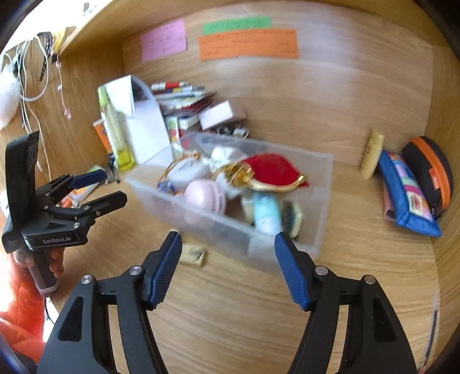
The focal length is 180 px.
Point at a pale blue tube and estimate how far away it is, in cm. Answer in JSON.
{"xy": [267, 213], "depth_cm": 16.8}
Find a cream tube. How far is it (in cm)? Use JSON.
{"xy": [372, 153], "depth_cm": 24.8}
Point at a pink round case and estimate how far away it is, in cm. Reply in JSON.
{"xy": [205, 198], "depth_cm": 20.0}
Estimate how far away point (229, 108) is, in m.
0.299
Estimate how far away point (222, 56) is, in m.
0.293
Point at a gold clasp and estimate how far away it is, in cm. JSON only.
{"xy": [238, 174], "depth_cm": 17.0}
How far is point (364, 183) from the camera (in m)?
0.277
